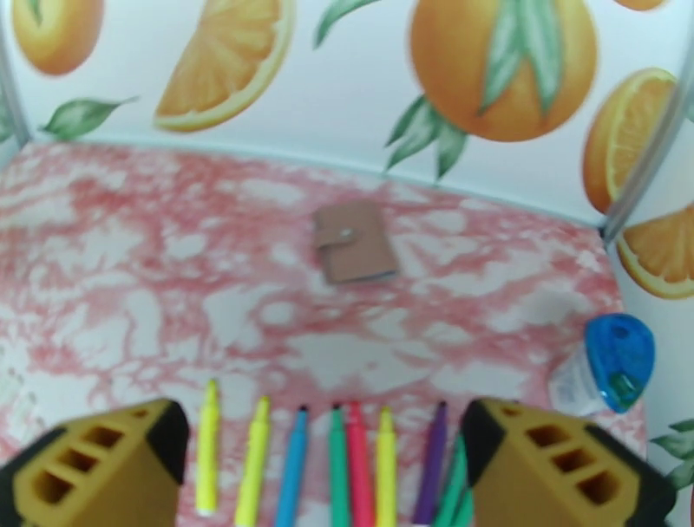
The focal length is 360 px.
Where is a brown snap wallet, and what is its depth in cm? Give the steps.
Pixel: (354, 243)
Opposite edges: (315, 250), (387, 234)
Apparent span = √((387 - 315)² + (250 - 234)²) = 74 px
True span ≈ 8.0 cm
Depth = focal length · true span / apparent span = 360 · 8.0 / 74 = 38.9 cm
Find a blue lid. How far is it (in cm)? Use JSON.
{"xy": [612, 362], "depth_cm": 21.7}
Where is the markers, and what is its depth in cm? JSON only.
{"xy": [338, 455], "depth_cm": 25.2}
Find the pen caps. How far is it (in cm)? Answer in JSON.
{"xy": [211, 397], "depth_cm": 28.0}
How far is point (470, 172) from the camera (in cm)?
49.6
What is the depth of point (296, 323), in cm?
34.0
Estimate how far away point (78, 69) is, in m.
0.428
